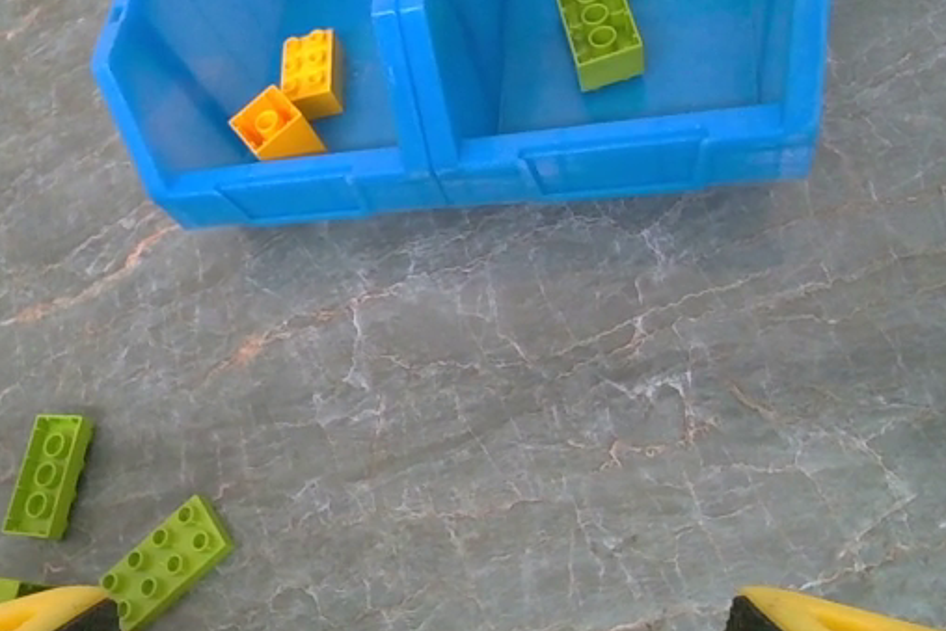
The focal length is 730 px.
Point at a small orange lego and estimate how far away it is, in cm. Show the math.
Position in the image: (311, 60)
Edge pixels: (282, 74), (343, 74)
Size in the image = 343 − 282 = 61 px
Real size ≈ 3.6 cm
Depth = focal length × real size ÷ size in the image = 730 × 3.6 ÷ 61 = 43.1 cm
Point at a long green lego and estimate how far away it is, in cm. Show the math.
Position in the image: (598, 19)
Edge pixels: (566, 34), (632, 16)
Size in the image = √((632 − 566)² + (34 − 16)²) = 68 px
Real size ≈ 3.3 cm
Depth = focal length × real size ÷ size in the image = 730 × 3.3 ÷ 68 = 35.4 cm
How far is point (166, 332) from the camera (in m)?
0.406
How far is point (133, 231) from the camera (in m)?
0.446
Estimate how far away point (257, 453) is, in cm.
35.7
